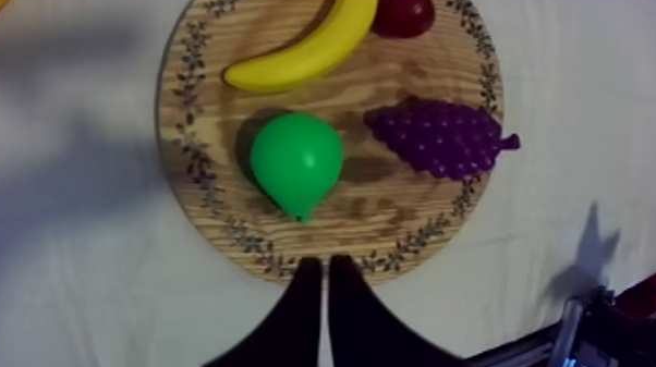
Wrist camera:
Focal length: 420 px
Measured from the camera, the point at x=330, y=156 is 306 mm away.
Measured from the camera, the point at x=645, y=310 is 637 mm away.
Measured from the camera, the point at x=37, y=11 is 262 mm away.
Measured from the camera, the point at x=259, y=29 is 322 mm away.
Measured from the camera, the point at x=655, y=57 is 535 mm away.
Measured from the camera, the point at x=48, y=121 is 283 mm away.
